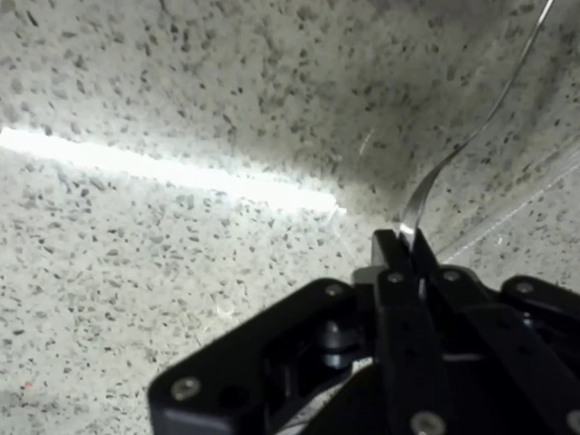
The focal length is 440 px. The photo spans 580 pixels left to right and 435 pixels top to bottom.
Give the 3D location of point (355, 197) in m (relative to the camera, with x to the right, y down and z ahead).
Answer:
(0.029, -0.009, 0.191)

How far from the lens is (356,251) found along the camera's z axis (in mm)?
204

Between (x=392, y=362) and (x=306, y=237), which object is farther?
(x=306, y=237)

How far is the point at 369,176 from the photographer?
187 millimetres

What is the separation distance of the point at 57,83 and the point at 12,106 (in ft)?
0.058

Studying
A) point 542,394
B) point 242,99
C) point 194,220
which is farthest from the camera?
point 194,220

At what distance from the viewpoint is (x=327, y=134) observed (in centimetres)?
17.7

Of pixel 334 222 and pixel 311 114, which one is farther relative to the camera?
pixel 334 222

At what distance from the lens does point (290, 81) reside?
16.6cm

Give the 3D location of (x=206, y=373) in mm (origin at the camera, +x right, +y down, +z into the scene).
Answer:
(-17, 32, 91)

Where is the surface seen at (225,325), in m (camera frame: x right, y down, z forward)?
(-0.031, 0.052, 0.216)

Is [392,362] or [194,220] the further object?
[194,220]

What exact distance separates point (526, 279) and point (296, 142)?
0.098 metres

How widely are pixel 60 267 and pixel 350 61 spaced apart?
145mm

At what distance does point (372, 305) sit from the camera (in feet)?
0.399

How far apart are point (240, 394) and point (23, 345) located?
6.47 inches

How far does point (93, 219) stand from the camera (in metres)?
0.184

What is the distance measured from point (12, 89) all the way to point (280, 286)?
128 mm

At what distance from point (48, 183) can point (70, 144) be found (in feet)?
0.063

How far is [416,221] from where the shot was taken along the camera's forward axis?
0.194 meters

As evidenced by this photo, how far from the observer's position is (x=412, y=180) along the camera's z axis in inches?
7.49

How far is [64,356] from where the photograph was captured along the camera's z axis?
213 mm

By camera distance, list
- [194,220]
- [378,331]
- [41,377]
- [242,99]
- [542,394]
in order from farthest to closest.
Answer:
[41,377]
[194,220]
[242,99]
[378,331]
[542,394]
